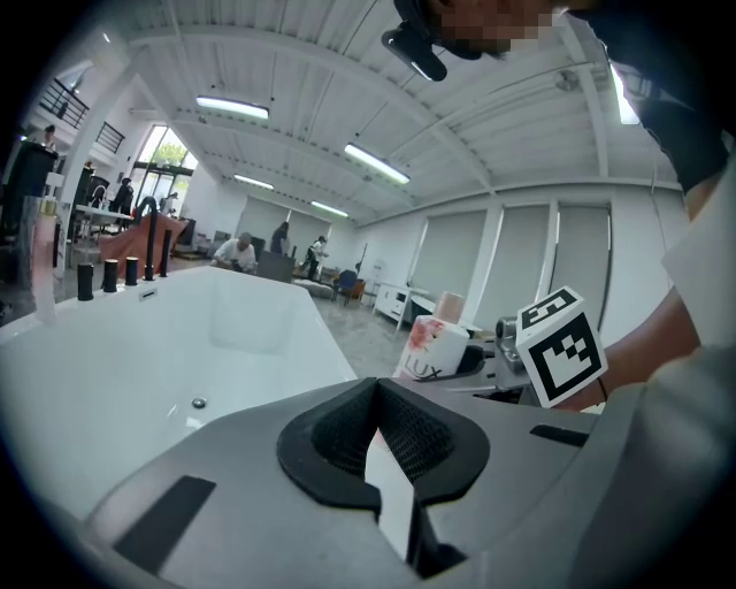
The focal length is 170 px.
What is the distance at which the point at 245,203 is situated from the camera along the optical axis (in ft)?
14.248

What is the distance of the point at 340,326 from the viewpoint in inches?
95.74

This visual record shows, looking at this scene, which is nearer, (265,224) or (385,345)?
(385,345)

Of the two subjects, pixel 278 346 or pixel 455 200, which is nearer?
pixel 278 346

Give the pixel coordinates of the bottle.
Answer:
(436, 349)

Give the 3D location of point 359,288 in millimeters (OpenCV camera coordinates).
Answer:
(-360, -158, 4884)

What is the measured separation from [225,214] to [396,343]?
6116 millimetres

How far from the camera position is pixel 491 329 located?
2264mm

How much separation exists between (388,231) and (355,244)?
1589 mm

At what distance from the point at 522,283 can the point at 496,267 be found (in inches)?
19.27

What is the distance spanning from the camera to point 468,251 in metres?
2.783

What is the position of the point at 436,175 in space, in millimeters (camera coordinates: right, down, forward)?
(1157, -2138, 2686)

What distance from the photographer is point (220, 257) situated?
1.915 meters

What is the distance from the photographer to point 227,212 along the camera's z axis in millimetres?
4206

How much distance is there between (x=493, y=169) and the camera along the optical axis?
78.92 inches

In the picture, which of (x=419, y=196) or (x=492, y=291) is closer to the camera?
(x=492, y=291)

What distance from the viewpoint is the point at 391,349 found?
2.076 m

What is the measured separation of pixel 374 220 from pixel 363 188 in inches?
58.65
